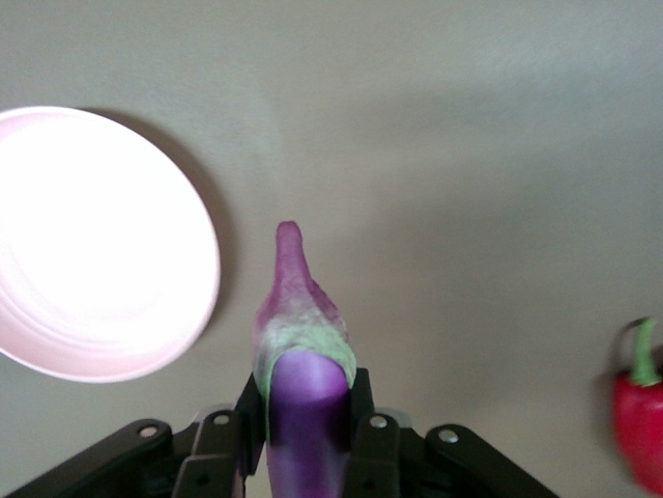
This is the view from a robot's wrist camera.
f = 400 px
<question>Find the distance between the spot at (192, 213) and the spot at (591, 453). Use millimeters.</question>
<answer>409mm</answer>
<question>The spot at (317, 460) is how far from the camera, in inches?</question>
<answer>5.0in</answer>
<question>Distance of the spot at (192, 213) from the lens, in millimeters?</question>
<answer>280mm</answer>
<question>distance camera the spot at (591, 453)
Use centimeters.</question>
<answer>36.9cm</answer>
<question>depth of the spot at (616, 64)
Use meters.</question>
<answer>0.274m</answer>
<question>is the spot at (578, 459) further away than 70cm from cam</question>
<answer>no</answer>
